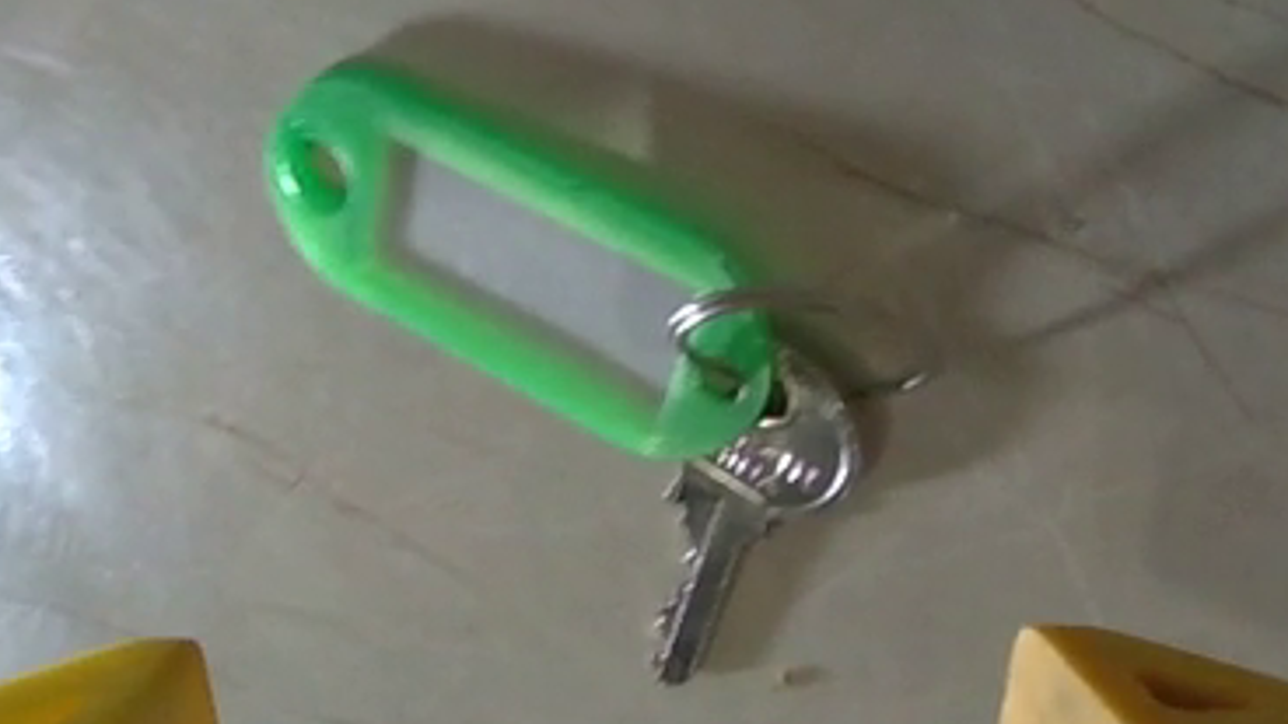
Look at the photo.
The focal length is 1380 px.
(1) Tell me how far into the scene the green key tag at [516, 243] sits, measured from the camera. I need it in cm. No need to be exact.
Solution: 11 centimetres.
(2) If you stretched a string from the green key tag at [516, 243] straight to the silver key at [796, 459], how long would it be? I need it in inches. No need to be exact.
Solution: 1 inch.
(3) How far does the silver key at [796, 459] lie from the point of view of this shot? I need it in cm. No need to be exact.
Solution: 11 centimetres.
